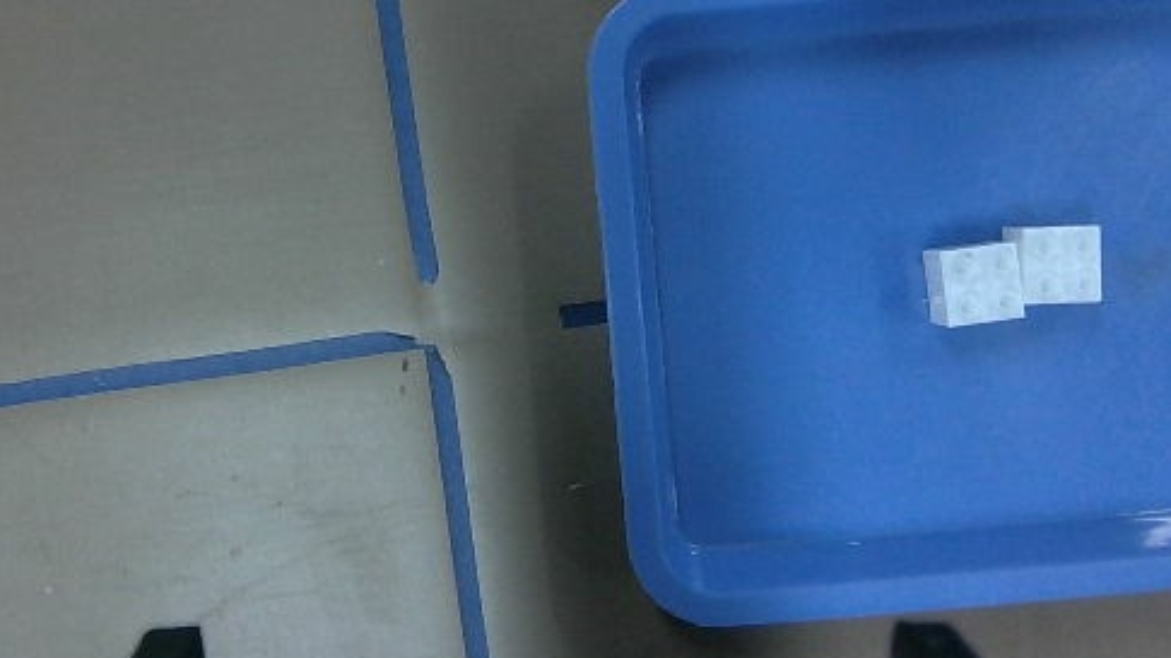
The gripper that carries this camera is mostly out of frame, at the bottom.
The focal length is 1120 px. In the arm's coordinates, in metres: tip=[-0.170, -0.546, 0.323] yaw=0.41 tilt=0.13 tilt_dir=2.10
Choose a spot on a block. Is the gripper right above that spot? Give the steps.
Block: at (972, 280)
Spot straight below the gripper: (515, 382)
Offset right in the image ≈ 0.190 m
Offset up in the image ≈ 0.041 m
Image right, in the arm's axes = (cos(yaw), sin(yaw)) = (cos(0.41), sin(0.41)) = (0.917, 0.399)
Image up, in the arm's axes = (-sin(yaw), cos(yaw)) = (-0.399, 0.917)
Move = offset right × image right + offset up × image up = 0.190 × (0.917, 0.399) + 0.041 × (-0.399, 0.917) = (0.158, 0.113) m
Target = tip + move = (-0.170, -0.546) + (0.158, 0.113) = (-0.012, -0.433) m
Distance to move = √(0.158² + 0.113²) = 0.194 m
Lined up (within 0.02 m)? 0.194 ≥ 0.02, so no
